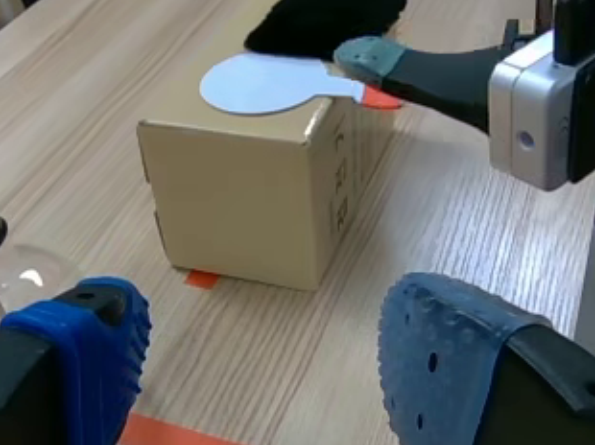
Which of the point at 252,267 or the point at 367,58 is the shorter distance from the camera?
point at 367,58
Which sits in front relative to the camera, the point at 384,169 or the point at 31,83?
point at 384,169
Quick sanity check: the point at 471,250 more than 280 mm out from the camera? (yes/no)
yes
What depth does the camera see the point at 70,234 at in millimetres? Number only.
496
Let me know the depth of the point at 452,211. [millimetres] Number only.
481
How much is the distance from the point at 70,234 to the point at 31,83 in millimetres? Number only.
242
